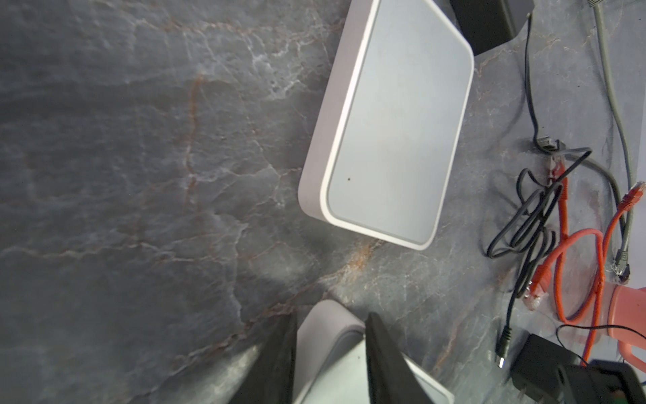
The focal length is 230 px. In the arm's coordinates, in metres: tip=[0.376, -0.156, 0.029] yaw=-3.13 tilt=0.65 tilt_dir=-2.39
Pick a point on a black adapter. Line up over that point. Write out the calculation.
Black adapter: pixel (490, 20)
Where the gripper would land: (325, 330)
Gap right in the picture ≈ 0.110 m
Gap up in the picture ≈ 0.148 m
Picture right, in the arm's axes = (cos(yaw), sin(yaw)) = (cos(-3.13), sin(-3.13)) = (-1.000, -0.012)
Picture up, in the arm's axes = (-sin(yaw), cos(yaw)) = (0.012, -1.000)
Move = gap right × picture right + gap up × picture up = 0.110 × (-1.000, -0.012) + 0.148 × (0.012, -1.000) = (-0.108, -0.149) m
Target = tip + move = (0.376, -0.156) + (-0.108, -0.149) = (0.268, -0.305) m
Distance to move = √((-0.108)² + (-0.149)²) = 0.184 m
Lined up to begin with (within 0.02 m)? 0.184 ≥ 0.02, so no
